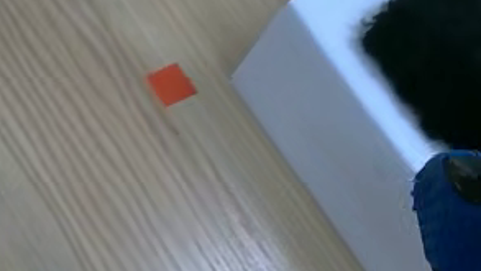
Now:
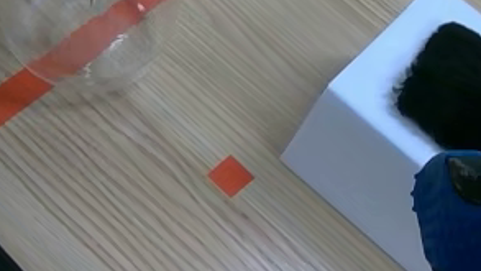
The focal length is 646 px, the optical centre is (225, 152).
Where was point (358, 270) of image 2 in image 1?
[283, 217]
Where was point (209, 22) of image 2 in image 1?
out of view
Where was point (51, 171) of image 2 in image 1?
out of view
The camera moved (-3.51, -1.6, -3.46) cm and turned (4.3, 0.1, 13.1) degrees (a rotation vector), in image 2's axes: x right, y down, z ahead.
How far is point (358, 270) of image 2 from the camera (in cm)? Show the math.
Match in image 1: (283, 217)
Lens distortion: small
Corrected for the turn = (283, 217) rotated by (-4.3, -0.1, -13.1) degrees = (301, 251)
Parallax in x = 301 - 358 = -57 px
Pixels from centre = 301 - 225 = 76 px
Depth = (focal length · move right - pixels from centre · move ahead) / parallax = (646 · (-3.51) - 76 · (-3.46)) / (-57) = (-2267.46 - (-262.96)) / (-57) = -2004.5 / (-57) = 35.2 cm
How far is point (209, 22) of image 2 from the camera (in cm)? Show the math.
Match in image 1: out of view, so can't triangulate
Depth by eye ≈ 40.6 cm
